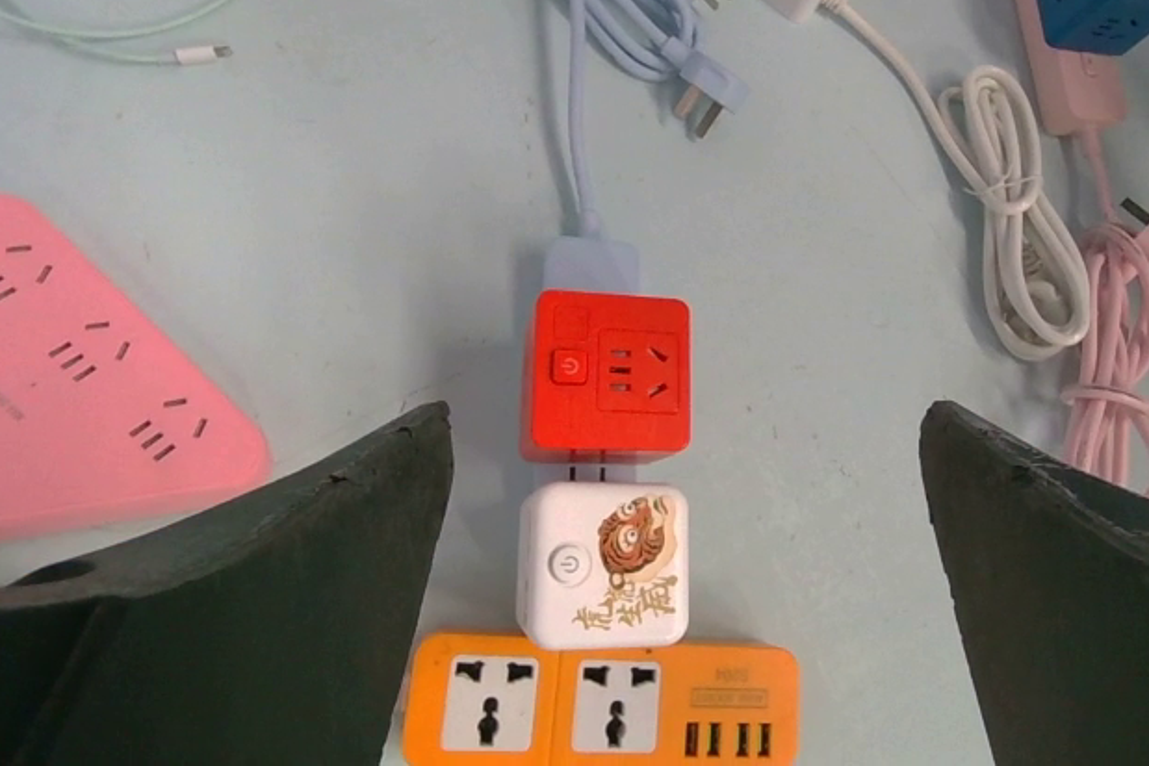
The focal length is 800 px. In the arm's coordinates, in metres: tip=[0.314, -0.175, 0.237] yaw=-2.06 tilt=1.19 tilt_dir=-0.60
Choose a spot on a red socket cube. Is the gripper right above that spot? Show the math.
Red socket cube: pixel (604, 377)
Spot straight below the gripper: (584, 494)
Error right in the picture ≈ 0.006 m
Error up in the picture ≈ 0.043 m
Picture right, in the arm's axes = (cos(yaw), sin(yaw)) = (cos(-2.06), sin(-2.06)) = (-0.470, -0.883)
Picture up, in the arm's axes = (-sin(yaw), cos(yaw)) = (0.883, -0.470)
Move = error right × picture right + error up × picture up = 0.006 × (-0.470, -0.883) + 0.043 × (0.883, -0.470) = (0.035, -0.026) m
Target = tip + move = (0.314, -0.175) + (0.035, -0.026) = (0.349, -0.201) m
Length of the move = √(0.035² + (-0.026)²) = 0.044 m
Lined up (within 0.02 m)? 0.044 ≥ 0.02, so no
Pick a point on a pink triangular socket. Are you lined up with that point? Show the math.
Pink triangular socket: pixel (51, 377)
Spot straight below the gripper: (584, 494)
Error right in the picture ≈ -0.192 m
Error up in the picture ≈ 0.043 m
Picture right, in the arm's axes = (cos(yaw), sin(yaw)) = (cos(-2.06), sin(-2.06)) = (-0.470, -0.883)
Picture up, in the arm's axes = (-sin(yaw), cos(yaw)) = (0.883, -0.470)
Move = error right × picture right + error up × picture up = -0.192 × (-0.470, -0.883) + 0.043 × (0.883, -0.470) = (0.128, 0.149) m
Target = tip + move = (0.314, -0.175) + (0.128, 0.149) = (0.442, -0.026) m
Length of the move = √(0.128² + 0.149²) = 0.196 m
Lined up (within 0.02 m)? 0.196 ≥ 0.02, so no
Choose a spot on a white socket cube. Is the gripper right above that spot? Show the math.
White socket cube: pixel (604, 566)
Spot straight below the gripper: (584, 494)
Error right in the picture ≈ 0.008 m
Error up in the picture ≈ -0.024 m
Picture right, in the arm's axes = (cos(yaw), sin(yaw)) = (cos(-2.06), sin(-2.06)) = (-0.470, -0.883)
Picture up, in the arm's axes = (-sin(yaw), cos(yaw)) = (0.883, -0.470)
Move = error right × picture right + error up × picture up = 0.008 × (-0.470, -0.883) + (-0.024) × (0.883, -0.470) = (-0.025, 0.004) m
Target = tip + move = (0.314, -0.175) + (-0.025, 0.004) = (0.289, -0.171) m
Length of the move = √((-0.025)² + 0.004²) = 0.025 m
Lined up (within 0.02 m)? 0.025 ≥ 0.02, so no
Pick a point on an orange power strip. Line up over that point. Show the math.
Orange power strip: pixel (600, 705)
Spot straight below the gripper: (584, 494)
Error right in the picture ≈ 0.016 m
Error up in the picture ≈ -0.077 m
Picture right, in the arm's axes = (cos(yaw), sin(yaw)) = (cos(-2.06), sin(-2.06)) = (-0.470, -0.883)
Picture up, in the arm's axes = (-sin(yaw), cos(yaw)) = (0.883, -0.470)
Move = error right × picture right + error up × picture up = 0.016 × (-0.470, -0.883) + (-0.077) × (0.883, -0.470) = (-0.076, 0.022) m
Target = tip + move = (0.314, -0.175) + (-0.076, 0.022) = (0.238, -0.153) m
Length of the move = √((-0.076)² + 0.022²) = 0.079 m
Lined up already (within 0.02 m)? 0.079 ≥ 0.02, so no
